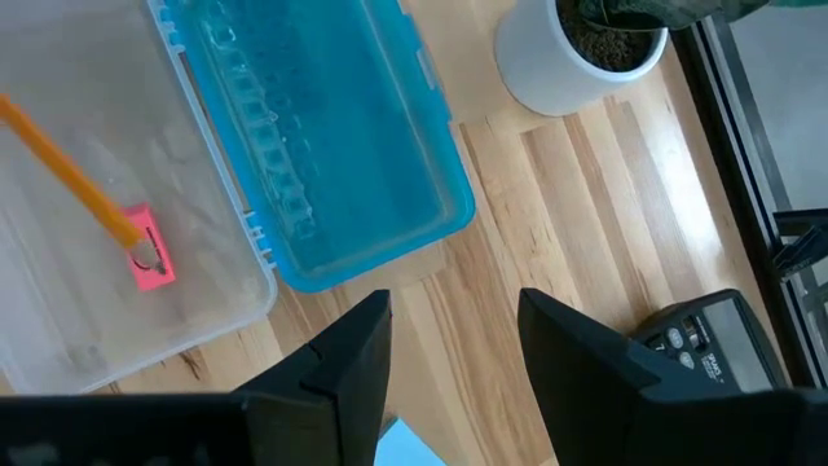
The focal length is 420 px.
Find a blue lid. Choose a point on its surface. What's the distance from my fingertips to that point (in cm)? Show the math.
Where the fingertips would meet: pixel (463, 305), depth ~ 10.9 cm
Blue lid: pixel (326, 105), depth ~ 28.7 cm
Ahead = object depth - fingertip depth = 28.7 - 10.9 = 17.8 cm
Right of the fingertips ~ -7.7 cm
Down from the fingertips ~ -10.7 cm
Straight-line distance = sqrt(ahead**2 + right**2 + down**2) = sqrt(17.8**2 + (-7.7)**2 + (-10.7)**2) = 22.1 cm
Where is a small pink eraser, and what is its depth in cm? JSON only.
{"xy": [150, 278], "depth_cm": 24.5}
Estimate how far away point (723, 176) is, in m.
0.382
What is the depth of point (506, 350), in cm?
31.6
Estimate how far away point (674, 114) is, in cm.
37.3
